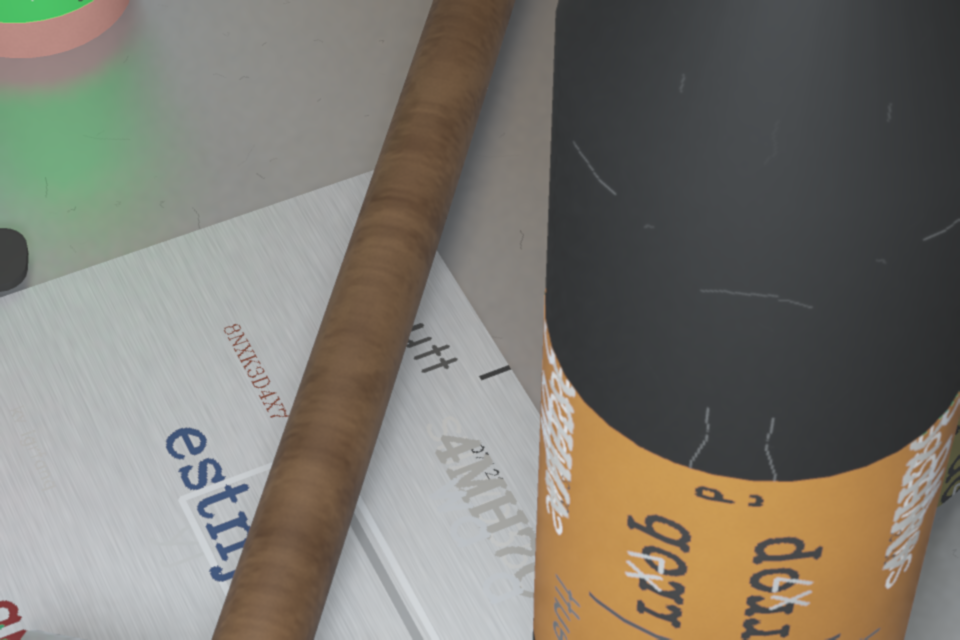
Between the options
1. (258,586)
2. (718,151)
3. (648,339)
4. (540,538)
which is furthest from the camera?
(258,586)

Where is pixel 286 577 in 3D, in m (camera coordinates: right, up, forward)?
(-0.048, -0.064, 0.619)

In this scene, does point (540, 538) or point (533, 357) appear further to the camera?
point (533, 357)

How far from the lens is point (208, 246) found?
724 mm

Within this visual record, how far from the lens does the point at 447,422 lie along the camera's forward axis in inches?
26.85

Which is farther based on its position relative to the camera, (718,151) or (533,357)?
(533,357)

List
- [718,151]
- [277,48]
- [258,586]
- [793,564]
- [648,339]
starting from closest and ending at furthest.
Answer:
[718,151]
[648,339]
[793,564]
[258,586]
[277,48]

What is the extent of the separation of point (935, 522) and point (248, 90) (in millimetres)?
253

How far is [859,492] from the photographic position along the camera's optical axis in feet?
1.59

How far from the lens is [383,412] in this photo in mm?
666

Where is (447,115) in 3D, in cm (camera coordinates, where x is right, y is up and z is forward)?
(-1.0, 6.0, 72.5)

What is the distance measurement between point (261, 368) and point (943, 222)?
30.1cm

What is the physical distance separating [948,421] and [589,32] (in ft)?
0.39

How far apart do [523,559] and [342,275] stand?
9.7 cm

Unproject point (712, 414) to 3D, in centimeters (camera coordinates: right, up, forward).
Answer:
(4.4, -1.8, 46.4)

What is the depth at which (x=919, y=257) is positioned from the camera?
43.4 cm

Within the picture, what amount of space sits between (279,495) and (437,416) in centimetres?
6.5

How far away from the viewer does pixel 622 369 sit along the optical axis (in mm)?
470

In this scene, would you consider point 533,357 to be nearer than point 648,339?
No

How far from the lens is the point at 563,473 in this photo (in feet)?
1.70

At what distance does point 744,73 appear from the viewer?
41.2cm

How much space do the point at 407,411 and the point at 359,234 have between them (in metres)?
0.05

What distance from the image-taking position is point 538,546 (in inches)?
22.07
